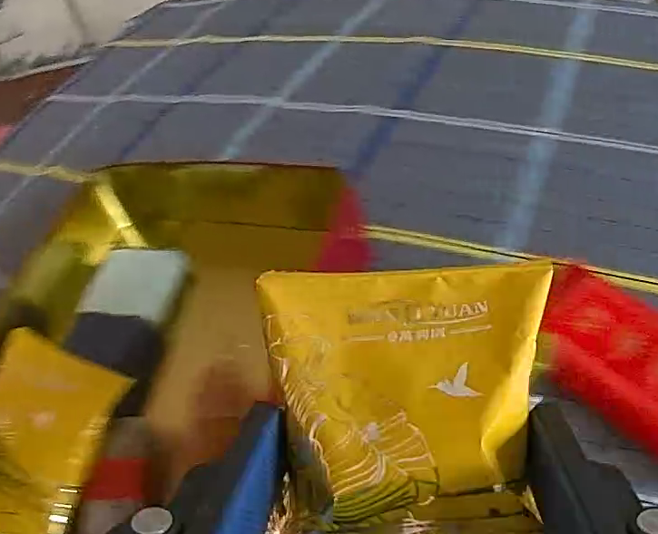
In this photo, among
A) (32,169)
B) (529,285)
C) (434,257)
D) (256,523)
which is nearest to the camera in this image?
(256,523)

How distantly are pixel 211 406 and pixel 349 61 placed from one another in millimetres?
306

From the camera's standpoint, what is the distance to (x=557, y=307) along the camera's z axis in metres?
0.226

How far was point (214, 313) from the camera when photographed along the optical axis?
0.288 meters

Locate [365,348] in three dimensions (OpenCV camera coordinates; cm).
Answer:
(0.8, 1.8, 11.9)

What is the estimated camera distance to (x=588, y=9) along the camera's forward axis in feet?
1.399

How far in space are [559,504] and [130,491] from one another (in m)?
0.163

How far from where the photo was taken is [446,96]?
37.1 cm

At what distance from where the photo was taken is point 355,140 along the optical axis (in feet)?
1.176

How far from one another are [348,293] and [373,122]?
259 mm

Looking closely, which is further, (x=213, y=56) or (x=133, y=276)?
(x=213, y=56)

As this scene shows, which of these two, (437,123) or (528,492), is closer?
(528,492)

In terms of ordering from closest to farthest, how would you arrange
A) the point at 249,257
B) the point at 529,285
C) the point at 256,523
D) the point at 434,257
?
the point at 256,523 < the point at 529,285 < the point at 434,257 < the point at 249,257

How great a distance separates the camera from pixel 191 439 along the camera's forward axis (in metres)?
0.242

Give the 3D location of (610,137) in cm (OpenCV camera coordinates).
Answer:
(17.2, -8.1, 30.6)

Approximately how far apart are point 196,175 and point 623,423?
243mm

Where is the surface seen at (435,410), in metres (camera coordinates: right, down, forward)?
(0.020, 0.028, 0.104)

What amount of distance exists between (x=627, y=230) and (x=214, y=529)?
0.256 metres

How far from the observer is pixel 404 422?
0.103 metres

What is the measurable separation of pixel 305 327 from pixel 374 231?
0.179 meters

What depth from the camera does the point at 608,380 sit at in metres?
0.195

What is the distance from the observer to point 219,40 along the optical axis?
1.744 feet

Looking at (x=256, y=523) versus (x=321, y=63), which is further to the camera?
(x=321, y=63)
